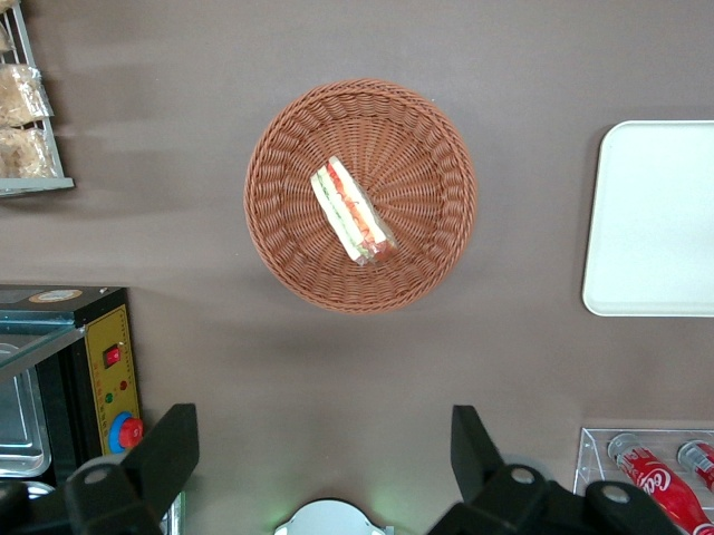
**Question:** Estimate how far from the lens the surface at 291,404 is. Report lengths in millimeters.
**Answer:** 680 mm.

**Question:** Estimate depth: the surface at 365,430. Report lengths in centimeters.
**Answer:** Looks like 68.6 cm.

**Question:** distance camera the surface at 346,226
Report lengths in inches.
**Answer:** Looks like 19.9 in.

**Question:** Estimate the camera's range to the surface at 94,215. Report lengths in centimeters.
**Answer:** 62.2 cm.

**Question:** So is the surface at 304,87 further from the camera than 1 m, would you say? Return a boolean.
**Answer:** false

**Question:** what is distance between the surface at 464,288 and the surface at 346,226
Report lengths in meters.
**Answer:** About 0.219 m apart.

